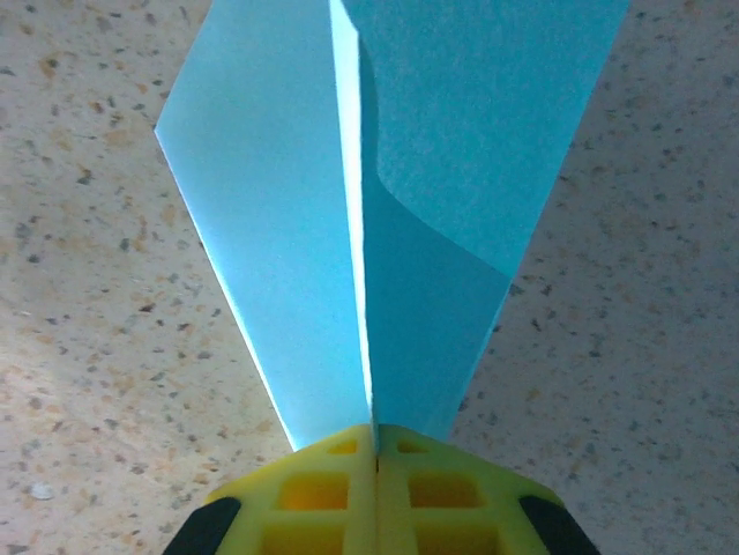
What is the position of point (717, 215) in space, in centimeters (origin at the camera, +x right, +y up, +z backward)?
(10.7, 2.1, -13.8)

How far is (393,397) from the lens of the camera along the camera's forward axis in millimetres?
112

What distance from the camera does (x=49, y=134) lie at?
0.328 feet

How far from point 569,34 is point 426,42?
4.3 centimetres

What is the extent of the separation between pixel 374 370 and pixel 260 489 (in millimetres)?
48

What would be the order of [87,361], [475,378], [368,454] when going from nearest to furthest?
[368,454] < [87,361] < [475,378]

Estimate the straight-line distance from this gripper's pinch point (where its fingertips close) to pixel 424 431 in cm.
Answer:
2.8

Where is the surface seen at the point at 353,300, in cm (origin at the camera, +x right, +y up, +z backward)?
(-0.4, -0.4, -11.3)

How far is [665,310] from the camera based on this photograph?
0.443 feet

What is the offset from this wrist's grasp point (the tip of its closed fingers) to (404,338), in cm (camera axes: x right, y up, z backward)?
(0.7, 2.1, -2.0)

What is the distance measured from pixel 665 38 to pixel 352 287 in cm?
11.9

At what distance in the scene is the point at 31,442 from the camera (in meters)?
0.101

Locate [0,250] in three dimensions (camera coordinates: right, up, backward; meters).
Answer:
(-0.082, 0.007, -0.099)

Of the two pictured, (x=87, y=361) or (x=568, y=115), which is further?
(x=568, y=115)

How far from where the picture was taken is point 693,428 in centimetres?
13.9

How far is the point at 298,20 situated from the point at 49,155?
0.066m

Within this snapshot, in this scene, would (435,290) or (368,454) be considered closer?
(368,454)

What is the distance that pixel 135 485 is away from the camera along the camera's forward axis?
106 millimetres

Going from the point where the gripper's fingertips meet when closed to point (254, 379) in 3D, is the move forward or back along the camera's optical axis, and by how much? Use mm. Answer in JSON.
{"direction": "forward", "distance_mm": 18}

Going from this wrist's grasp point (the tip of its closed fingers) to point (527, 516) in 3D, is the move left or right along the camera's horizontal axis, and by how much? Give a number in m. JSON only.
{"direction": "right", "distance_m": 0.019}

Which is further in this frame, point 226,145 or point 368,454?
point 226,145

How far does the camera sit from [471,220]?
0.118 metres

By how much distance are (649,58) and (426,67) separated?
71mm

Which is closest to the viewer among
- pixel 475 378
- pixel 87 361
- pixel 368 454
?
pixel 368 454

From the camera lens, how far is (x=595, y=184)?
0.129 metres

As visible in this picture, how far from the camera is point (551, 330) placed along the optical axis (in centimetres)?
12.7

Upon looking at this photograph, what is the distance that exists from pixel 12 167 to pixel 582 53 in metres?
0.146
